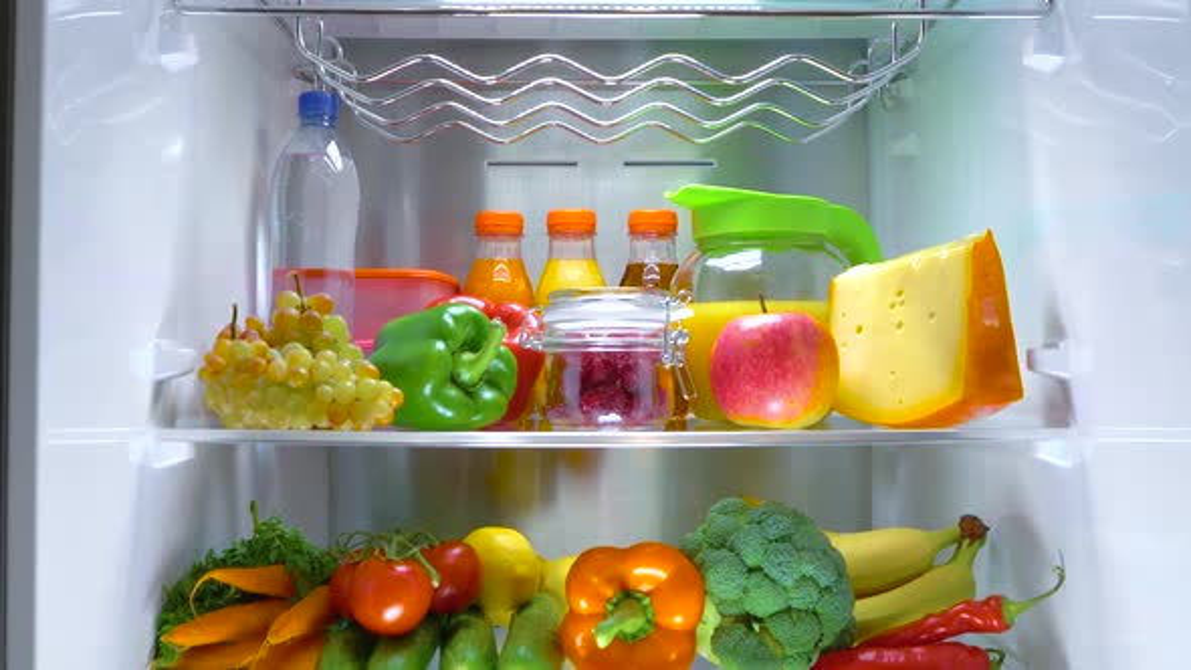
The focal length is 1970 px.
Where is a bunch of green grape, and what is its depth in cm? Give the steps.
Pixel: (295, 372)
Endpoints: (204, 358), (400, 392)
Size in pixels = √((400 − 204)² + (392 − 358)²) = 199 px
Actual size ≈ 12.0 cm
Depth = focal length × actual size / size in pixels = 1970 × 12.0 / 199 = 118.8 cm
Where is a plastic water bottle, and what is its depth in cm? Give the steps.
Pixel: (315, 206)
Endpoints: (313, 91), (336, 311)
Size in pixels = √((336 − 313)² + (311 − 91)²) = 221 px
Actual size ≈ 15.6 cm
Depth = focal length × actual size / size in pixels = 1970 × 15.6 / 221 = 139.1 cm
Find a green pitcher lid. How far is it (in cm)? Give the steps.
Pixel: (776, 218)
Endpoints: (667, 196), (875, 237)
Size in pixels = √((875 − 667)² + (237 − 196)²) = 212 px
Actual size ≈ 14.0 cm
Depth = focal length × actual size / size in pixels = 1970 × 14.0 / 212 = 130.1 cm
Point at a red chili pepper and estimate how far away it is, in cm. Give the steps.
Pixel: (963, 620)
Endpoints: (862, 646), (1060, 586)
Size in pixels = √((1060 − 862)² + (646 − 586)²) = 207 px
Actual size ≈ 12.9 cm
Depth = focal length × actual size / size in pixels = 1970 × 12.9 / 207 = 122.8 cm
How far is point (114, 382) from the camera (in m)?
1.093
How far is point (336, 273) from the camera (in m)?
1.359
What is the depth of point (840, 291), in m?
1.292
